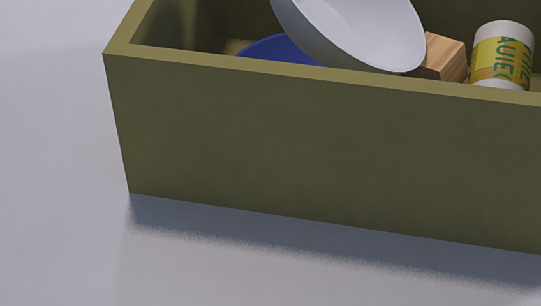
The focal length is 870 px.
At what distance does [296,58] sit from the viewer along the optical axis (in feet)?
2.248

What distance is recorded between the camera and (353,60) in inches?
21.19

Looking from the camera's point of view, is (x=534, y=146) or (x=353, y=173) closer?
(x=534, y=146)

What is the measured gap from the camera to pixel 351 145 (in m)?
0.527

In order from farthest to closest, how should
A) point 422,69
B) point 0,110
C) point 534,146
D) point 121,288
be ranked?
point 0,110
point 422,69
point 121,288
point 534,146

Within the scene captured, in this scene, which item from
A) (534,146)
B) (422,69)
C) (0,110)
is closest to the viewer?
(534,146)

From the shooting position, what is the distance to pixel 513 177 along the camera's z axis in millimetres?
516

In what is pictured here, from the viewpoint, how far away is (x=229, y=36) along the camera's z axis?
2.397 ft

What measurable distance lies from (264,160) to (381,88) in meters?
0.099

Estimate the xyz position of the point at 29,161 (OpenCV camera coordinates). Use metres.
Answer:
(-0.175, 0.006, 0.630)

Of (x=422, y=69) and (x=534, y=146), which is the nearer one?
(x=534, y=146)

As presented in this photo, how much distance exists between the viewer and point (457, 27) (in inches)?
26.54

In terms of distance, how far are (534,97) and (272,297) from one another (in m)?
0.196

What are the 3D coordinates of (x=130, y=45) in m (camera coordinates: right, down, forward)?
(-0.085, -0.065, 0.528)

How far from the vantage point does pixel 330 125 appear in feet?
1.709

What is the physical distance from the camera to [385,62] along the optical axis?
603 millimetres

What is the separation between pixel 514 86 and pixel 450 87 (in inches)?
4.58

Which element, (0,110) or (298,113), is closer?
(298,113)

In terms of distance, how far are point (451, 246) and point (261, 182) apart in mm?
130

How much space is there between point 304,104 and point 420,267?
13.0 centimetres

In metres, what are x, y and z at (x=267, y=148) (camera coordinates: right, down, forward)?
(-0.002, -0.003, 0.546)

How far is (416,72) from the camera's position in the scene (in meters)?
0.605

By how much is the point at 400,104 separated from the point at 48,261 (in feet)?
0.809
